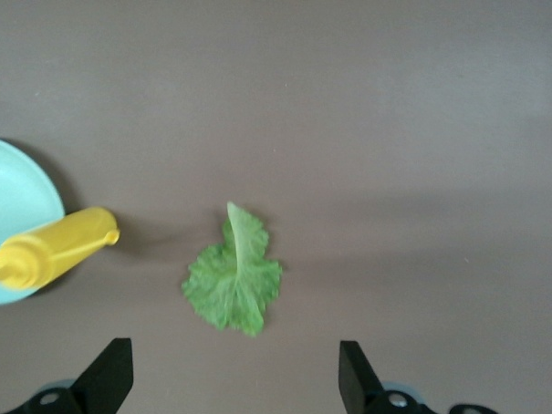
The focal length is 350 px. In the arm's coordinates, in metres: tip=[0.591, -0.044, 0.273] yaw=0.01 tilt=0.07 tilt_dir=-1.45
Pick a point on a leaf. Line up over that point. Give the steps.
Leaf: at (233, 283)
Spot straight below the gripper: (248, 232)
Error right in the image ~ -0.021 m
Error up in the image ~ -0.065 m
Image right, in the arm's axes = (cos(yaw), sin(yaw)) = (cos(0.01), sin(0.01)) = (1.000, 0.010)
Image up, in the arm's axes = (-sin(yaw), cos(yaw)) = (-0.010, 1.000)
Move = error right * image right + error up * image up = -0.021 * (1.000, 0.010) + (-0.065) * (-0.010, 1.000) = (-0.020, -0.065) m
Target = tip + move = (0.591, -0.044) + (-0.020, -0.065) = (0.571, -0.109) m
Length of the move = sqrt((-0.020)**2 + (-0.065)**2) = 0.068 m
Lined up before moving (within 0.02 m)? 0.068 >= 0.02, so no
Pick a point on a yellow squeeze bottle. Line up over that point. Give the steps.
Yellow squeeze bottle: at (34, 257)
Spot straight below the gripper: (248, 232)
Error right in the image ~ -0.170 m
Error up in the image ~ 0.011 m (measured parallel to the ground, though from here the point appears below the landing spot)
Image right, in the arm's axes = (cos(yaw), sin(yaw)) = (cos(0.01), sin(0.01)) = (1.000, 0.010)
Image up, in the arm's axes = (-sin(yaw), cos(yaw)) = (-0.010, 1.000)
Move = error right * image right + error up * image up = -0.170 * (1.000, 0.010) + 0.011 * (-0.010, 1.000) = (-0.170, 0.009) m
Target = tip + move = (0.591, -0.044) + (-0.170, 0.009) = (0.421, -0.035) m
Length of the move = sqrt((-0.170)**2 + 0.009**2) = 0.170 m
Lined up before moving (within 0.02 m)? 0.170 >= 0.02, so no
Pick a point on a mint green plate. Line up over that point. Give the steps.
Mint green plate: at (14, 198)
Spot straight below the gripper: (248, 232)
Error right in the image ~ -0.274 m
Error up in the image ~ 0.043 m
Image right, in the arm's axes = (cos(yaw), sin(yaw)) = (cos(0.01), sin(0.01)) = (1.000, 0.010)
Image up, in the arm's axes = (-sin(yaw), cos(yaw)) = (-0.010, 1.000)
Move = error right * image right + error up * image up = -0.274 * (1.000, 0.010) + 0.043 * (-0.010, 1.000) = (-0.274, 0.040) m
Target = tip + move = (0.591, -0.044) + (-0.274, 0.040) = (0.317, -0.004) m
Length of the move = sqrt((-0.274)**2 + 0.040**2) = 0.277 m
Lined up before moving (within 0.02 m)? 0.277 >= 0.02, so no
